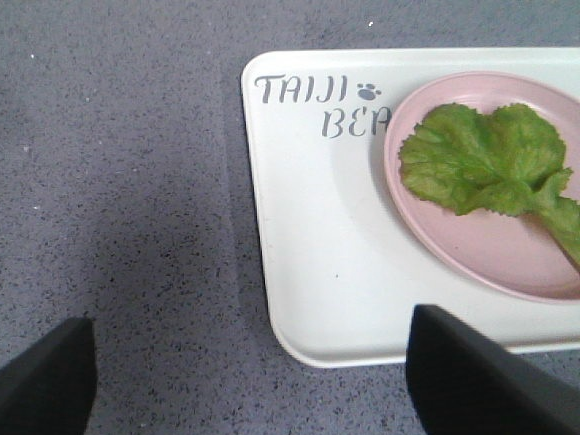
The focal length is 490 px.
**Question:** From the camera's view, does the bright green crinkly lettuce leaf at (470,160) add to the count of things on the gripper's left side?
**Answer:** no

**Question:** Which way should I slide the crop box to centre the bright green crinkly lettuce leaf at (470,160), left or right?
**Answer:** right

**Question:** Once the photo is flipped top to bottom, which side of the frame holds the round pink plate at (507,252), right or left?
**Answer:** right

